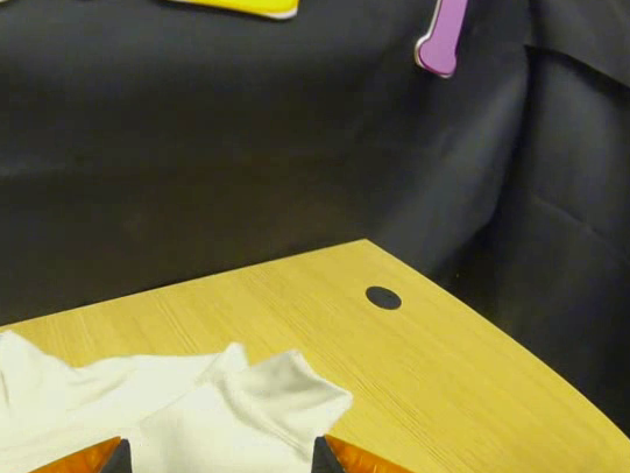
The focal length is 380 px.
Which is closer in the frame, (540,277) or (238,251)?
(238,251)

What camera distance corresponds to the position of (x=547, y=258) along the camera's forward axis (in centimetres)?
68.4

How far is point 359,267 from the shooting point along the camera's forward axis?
0.54 m

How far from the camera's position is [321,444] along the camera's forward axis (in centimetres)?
12.4

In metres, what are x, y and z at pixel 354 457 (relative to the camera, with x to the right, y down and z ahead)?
(0.019, 0.089, 0.114)

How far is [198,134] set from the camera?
31.2 centimetres

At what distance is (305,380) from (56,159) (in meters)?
0.29

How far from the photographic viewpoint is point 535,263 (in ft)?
2.29

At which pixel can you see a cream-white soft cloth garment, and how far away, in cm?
(35, 428), 17.3 cm

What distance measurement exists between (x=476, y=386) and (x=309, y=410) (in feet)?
0.72

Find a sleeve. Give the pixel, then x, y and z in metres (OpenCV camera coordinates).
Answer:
[233,451], at (-0.046, 0.154, 0.196)

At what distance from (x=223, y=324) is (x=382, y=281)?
256 millimetres

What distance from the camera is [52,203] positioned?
0.25 meters

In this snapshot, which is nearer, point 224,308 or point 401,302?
point 224,308

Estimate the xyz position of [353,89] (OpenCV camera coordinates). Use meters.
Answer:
(0.052, -0.192, 0.399)

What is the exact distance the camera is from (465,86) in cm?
56.2

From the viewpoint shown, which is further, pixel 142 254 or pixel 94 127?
pixel 142 254

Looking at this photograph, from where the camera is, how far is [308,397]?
272mm

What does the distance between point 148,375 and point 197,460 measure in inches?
3.80

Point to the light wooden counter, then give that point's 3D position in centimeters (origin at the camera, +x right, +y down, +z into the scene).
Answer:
[441, 382], at (14.2, 16.5, 35.2)
